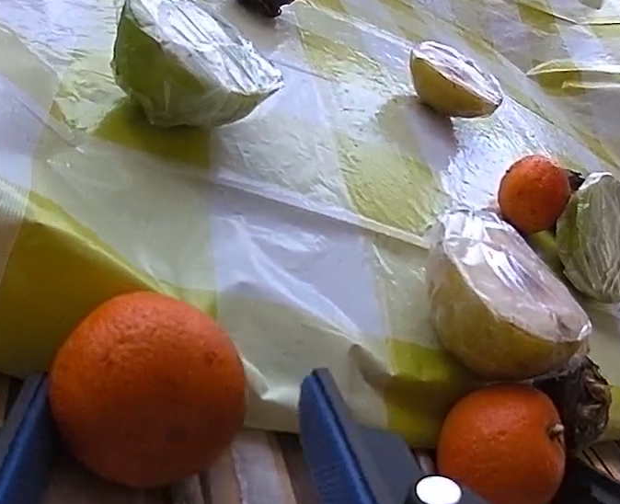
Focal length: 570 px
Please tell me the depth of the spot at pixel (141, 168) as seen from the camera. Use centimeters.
Approx. 16.9 cm.
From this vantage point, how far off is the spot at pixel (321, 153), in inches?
Approx. 9.2 in.
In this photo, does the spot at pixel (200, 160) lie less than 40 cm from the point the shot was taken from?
Yes.
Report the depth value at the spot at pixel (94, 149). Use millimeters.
Approx. 163 mm.
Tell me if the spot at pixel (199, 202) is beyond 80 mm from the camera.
Yes.
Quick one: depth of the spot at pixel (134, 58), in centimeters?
Approx. 16.8 cm.
